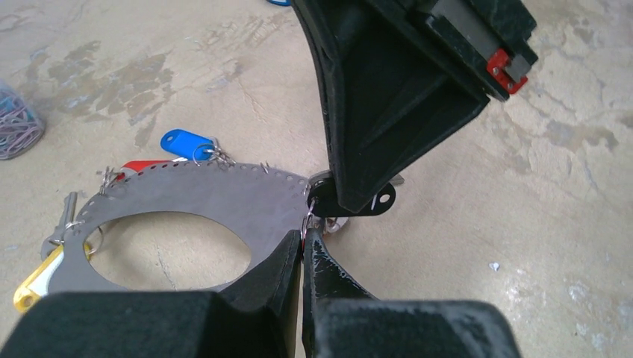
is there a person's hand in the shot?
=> No, there's no hand in view.
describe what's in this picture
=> A black gripper is over a worn, light-coloured surface, at a flat grey plate with an oval cutout and colored key tags attached around its edge.
The yellow tag at pixel (33, 283) vs the red tag at pixel (142, 165), which is nearer the lens? Reply in plain English.
=> Closer: the yellow tag
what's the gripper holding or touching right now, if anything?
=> a metal ring by the black tag
